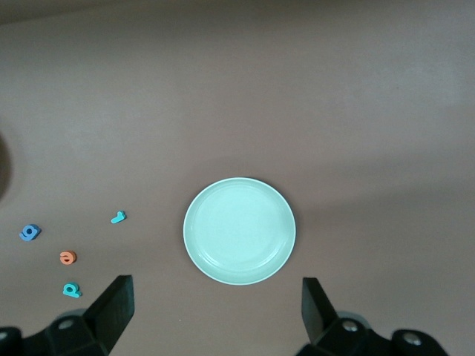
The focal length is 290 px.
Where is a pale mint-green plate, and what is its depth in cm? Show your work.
Pixel: (240, 222)
Edges: (183, 231), (295, 231)
Span in the image = 295 − 183 = 112 px
Actual span ≈ 19.9 cm
Depth = focal length × actual span / span in the image = 290 × 19.9 / 112 = 51.5 cm
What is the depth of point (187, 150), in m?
0.510
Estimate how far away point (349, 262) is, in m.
0.536
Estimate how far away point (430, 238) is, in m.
0.527
